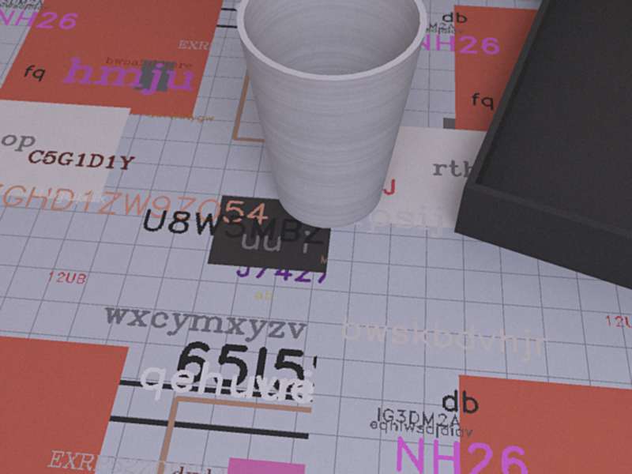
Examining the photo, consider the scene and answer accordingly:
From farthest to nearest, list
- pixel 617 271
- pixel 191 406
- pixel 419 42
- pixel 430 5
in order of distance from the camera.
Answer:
pixel 430 5 > pixel 617 271 > pixel 191 406 > pixel 419 42

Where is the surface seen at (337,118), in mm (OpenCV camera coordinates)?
(9, -52, 343)

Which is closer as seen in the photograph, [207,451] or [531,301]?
[207,451]

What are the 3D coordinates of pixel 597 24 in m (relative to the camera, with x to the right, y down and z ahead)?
(0.185, -0.140, 0.519)

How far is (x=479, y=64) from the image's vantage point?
0.50 meters

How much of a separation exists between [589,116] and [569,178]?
0.05 m

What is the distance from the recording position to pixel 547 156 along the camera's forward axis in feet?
1.47

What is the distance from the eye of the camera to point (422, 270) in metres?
0.41

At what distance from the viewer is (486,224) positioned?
1.327ft

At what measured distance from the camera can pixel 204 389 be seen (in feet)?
1.20

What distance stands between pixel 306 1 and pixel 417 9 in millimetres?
60

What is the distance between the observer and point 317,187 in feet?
1.28

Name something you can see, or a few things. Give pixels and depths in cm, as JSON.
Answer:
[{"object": "cup", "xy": [330, 114], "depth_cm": 34.1}]

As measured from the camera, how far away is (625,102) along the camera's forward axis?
0.47m

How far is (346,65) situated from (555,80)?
15.3 centimetres

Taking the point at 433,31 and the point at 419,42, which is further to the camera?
the point at 433,31

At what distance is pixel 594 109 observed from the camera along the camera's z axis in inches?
18.54

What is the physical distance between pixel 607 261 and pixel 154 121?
0.874ft
